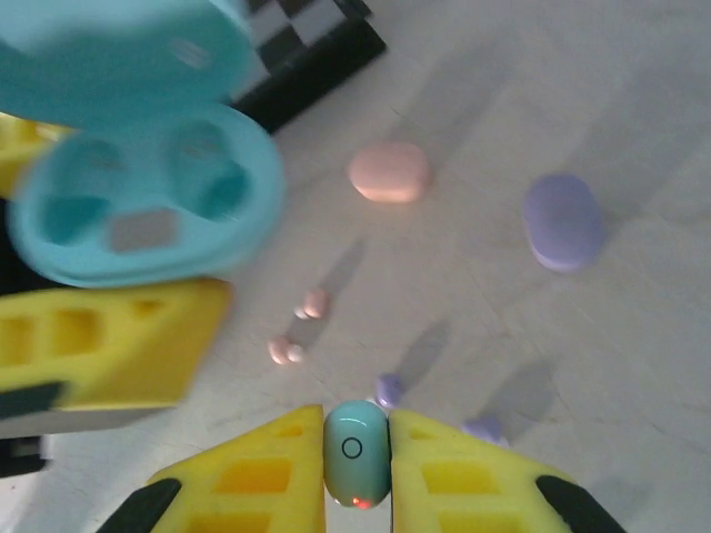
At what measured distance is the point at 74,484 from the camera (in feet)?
1.23

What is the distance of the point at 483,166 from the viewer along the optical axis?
1.038ft

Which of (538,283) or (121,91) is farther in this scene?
(538,283)

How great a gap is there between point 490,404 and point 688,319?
118mm

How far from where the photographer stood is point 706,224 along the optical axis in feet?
0.82

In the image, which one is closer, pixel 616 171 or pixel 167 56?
pixel 167 56

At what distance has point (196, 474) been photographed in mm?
64

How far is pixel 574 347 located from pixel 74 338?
0.26 m

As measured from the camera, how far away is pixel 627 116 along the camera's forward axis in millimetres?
287

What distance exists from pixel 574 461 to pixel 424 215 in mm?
182

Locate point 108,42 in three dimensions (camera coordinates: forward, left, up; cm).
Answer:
(8.6, 4.8, 4.5)

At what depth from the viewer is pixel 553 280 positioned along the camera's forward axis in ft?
0.90

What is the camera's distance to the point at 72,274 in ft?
0.29

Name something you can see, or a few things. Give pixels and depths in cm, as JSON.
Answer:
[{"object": "teal earbud", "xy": [357, 450], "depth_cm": 8.2}, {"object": "open case", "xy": [144, 195], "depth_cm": 9.3}, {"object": "purple case", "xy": [563, 222], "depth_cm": 25.6}, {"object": "pink case", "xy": [389, 172], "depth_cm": 31.7}]

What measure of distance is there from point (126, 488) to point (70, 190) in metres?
0.34

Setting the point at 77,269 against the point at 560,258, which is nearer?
the point at 77,269

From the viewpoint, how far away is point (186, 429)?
0.35 m

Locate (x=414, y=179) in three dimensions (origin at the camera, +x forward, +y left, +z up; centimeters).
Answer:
(30.9, -4.6, 6.3)
